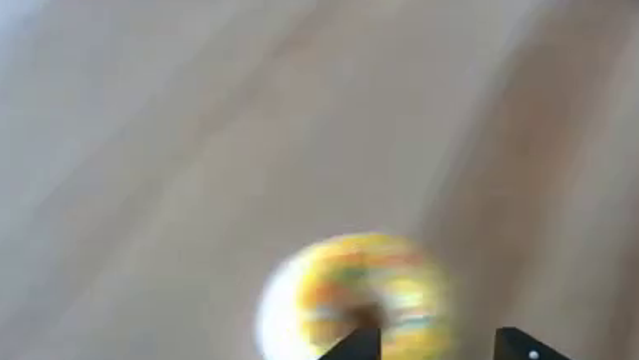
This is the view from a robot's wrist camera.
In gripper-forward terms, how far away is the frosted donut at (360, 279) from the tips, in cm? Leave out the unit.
3.8
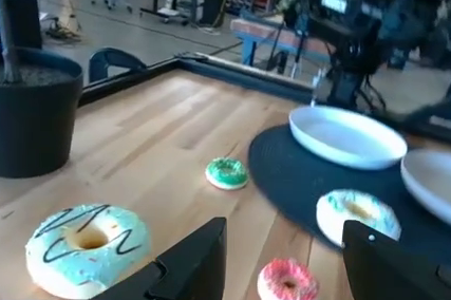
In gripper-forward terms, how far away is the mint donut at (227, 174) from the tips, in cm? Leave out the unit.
27.0
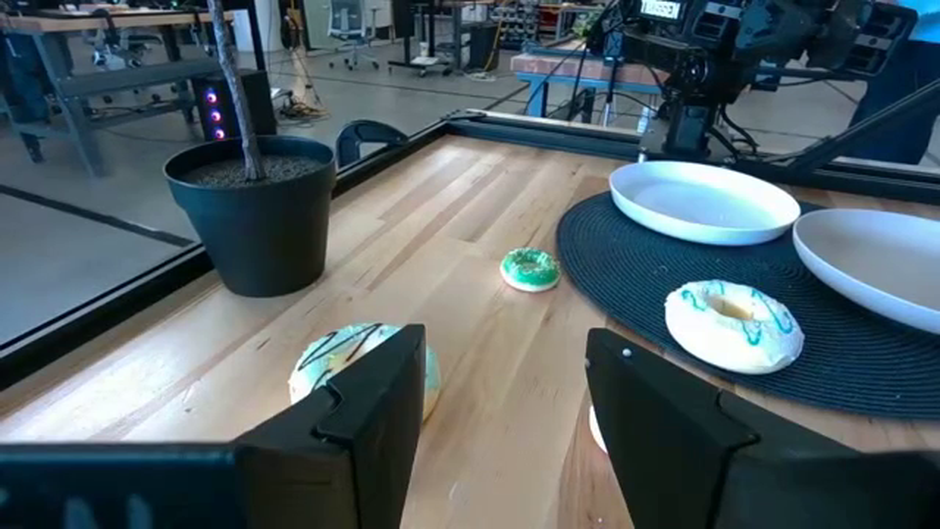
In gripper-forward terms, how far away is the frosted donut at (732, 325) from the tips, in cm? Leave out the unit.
17.9
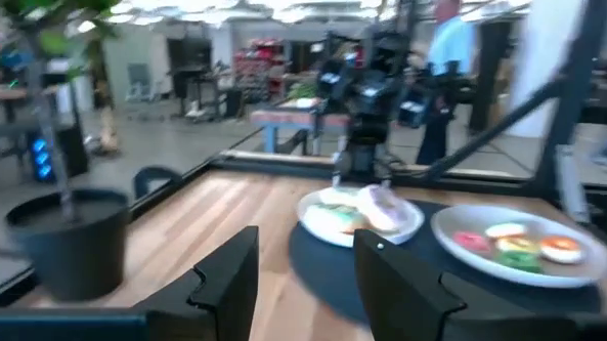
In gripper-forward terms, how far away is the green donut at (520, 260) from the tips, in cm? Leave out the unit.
26.3
